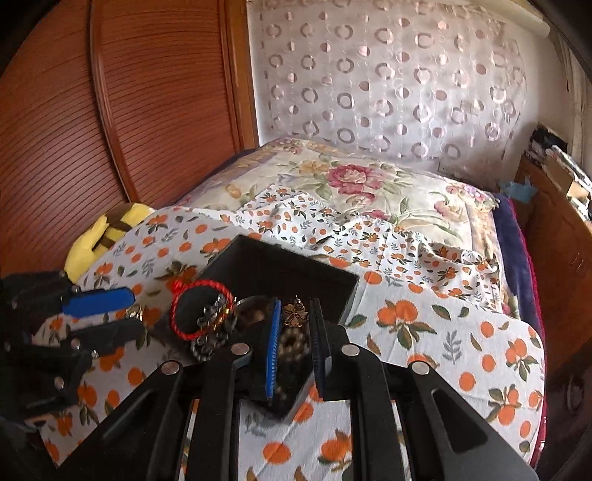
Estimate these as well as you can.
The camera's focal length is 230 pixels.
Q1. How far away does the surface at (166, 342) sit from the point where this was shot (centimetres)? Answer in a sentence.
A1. The depth at the surface at (166, 342) is 19.8 centimeters.

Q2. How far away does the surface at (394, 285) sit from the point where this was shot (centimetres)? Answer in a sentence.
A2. The depth at the surface at (394, 285) is 23.6 centimeters.

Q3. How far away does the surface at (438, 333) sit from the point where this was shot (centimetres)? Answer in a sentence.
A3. The depth at the surface at (438, 333) is 18.7 centimeters.

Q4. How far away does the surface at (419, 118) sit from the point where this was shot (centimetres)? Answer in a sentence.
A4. The depth at the surface at (419, 118) is 138.1 centimeters.

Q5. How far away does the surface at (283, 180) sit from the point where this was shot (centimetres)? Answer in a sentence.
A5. The depth at the surface at (283, 180) is 98.1 centimeters.

